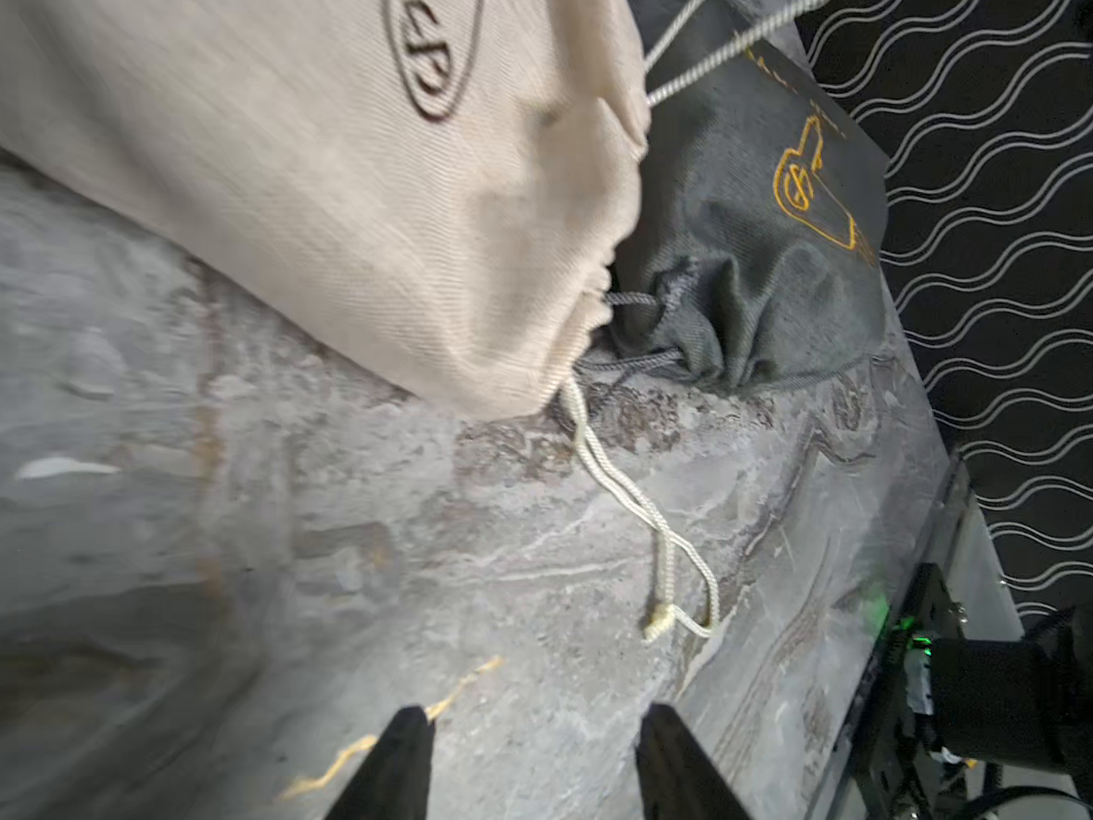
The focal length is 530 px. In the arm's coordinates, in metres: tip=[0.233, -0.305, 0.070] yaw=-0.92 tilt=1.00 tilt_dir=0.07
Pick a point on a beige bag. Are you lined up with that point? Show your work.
Beige bag: pixel (385, 149)
Spot straight below the gripper: (394, 705)
Error right in the image ≈ -0.036 m
Error up in the image ≈ 0.106 m
Image right, in the arm's axes = (cos(yaw), sin(yaw)) = (cos(-0.92), sin(-0.92)) = (0.606, -0.796)
Image up, in the arm's axes = (-sin(yaw), cos(yaw)) = (0.796, 0.606)
Move = error right × image right + error up × image up = -0.036 × (0.606, -0.796) + 0.106 × (0.796, 0.606) = (0.063, 0.093) m
Target = tip + move = (0.233, -0.305) + (0.063, 0.093) = (0.296, -0.212) m
Distance to move = √(0.063² + 0.093²) = 0.112 m
Lined up (within 0.02 m)? 0.112 ≥ 0.02, so no
